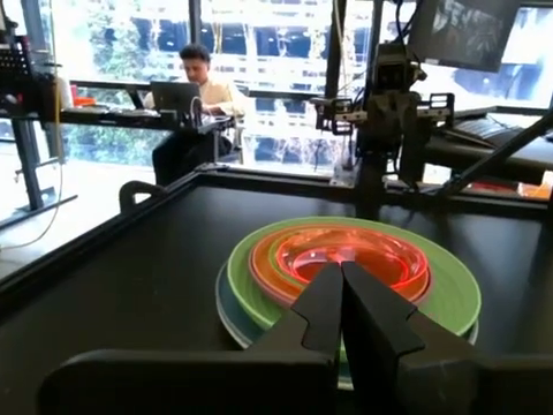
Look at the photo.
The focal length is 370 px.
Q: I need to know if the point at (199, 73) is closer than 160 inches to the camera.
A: Yes.
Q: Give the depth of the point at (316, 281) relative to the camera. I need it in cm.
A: Approximately 8.9 centimetres.
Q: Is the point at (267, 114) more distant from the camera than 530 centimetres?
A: No.
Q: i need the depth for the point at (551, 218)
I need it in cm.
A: 66.5 centimetres from the camera.
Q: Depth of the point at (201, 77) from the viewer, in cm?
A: The camera is 237.2 centimetres from the point at (201, 77).
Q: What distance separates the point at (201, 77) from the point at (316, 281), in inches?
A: The distance is about 97.4 inches.
